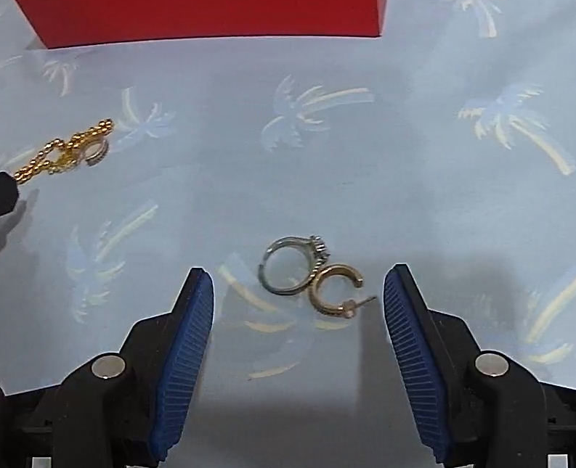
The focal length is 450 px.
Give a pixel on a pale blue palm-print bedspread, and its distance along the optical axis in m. (550, 131), 0.159 m
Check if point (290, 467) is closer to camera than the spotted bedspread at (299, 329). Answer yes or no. I don't see any spotted bedspread in this image.
